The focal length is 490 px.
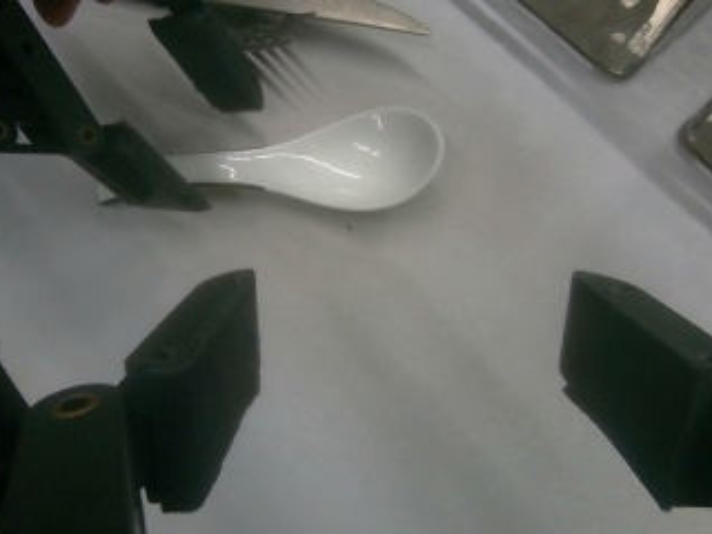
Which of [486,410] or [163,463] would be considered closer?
[163,463]

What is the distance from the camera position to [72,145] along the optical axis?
0.129m

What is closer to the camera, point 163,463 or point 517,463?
point 163,463

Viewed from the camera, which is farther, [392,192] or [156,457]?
[392,192]

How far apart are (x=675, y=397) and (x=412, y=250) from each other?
0.126 metres

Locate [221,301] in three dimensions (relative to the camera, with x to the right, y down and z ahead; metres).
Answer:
(-0.023, 0.006, 0.085)

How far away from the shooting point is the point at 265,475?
164 mm

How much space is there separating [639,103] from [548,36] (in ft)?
0.168

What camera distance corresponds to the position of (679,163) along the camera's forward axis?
0.202 metres

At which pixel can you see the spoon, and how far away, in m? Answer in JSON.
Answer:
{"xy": [341, 156], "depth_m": 0.199}

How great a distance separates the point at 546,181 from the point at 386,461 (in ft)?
0.419

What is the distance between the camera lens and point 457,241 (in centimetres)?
19.1

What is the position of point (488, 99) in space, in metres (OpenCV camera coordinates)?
(0.058, -0.074, 0.211)

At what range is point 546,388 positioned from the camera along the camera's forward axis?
0.174 meters

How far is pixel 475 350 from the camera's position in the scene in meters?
0.178

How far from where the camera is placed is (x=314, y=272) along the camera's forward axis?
186mm

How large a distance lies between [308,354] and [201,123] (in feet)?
0.355

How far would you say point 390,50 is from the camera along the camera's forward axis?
0.218 metres
